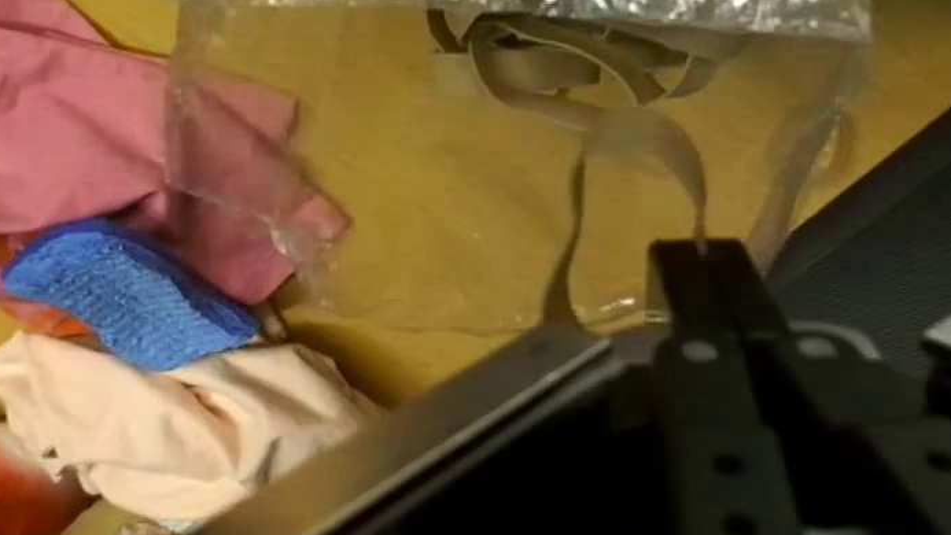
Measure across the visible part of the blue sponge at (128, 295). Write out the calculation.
True span ≈ 11.0 cm
Endpoints: (34, 240), (222, 351)
Apparent span = √((222 - 34)² + (351 - 240)²) = 218 px
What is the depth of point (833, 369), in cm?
12.0
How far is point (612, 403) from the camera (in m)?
0.118
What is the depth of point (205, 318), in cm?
49.8
